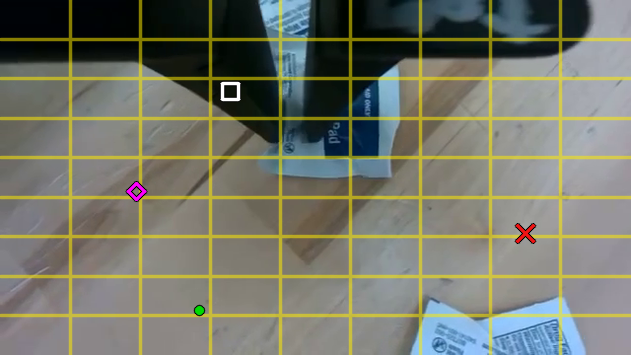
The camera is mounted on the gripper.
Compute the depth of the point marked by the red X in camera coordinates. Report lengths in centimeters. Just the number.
8.6

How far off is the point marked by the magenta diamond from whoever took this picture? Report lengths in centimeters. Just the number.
8.7

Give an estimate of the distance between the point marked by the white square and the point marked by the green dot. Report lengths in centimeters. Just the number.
5.4

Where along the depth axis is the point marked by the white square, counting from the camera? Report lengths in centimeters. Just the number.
7.2

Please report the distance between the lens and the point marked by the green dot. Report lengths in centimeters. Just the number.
8.0

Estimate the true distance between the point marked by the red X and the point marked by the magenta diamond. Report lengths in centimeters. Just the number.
10.7

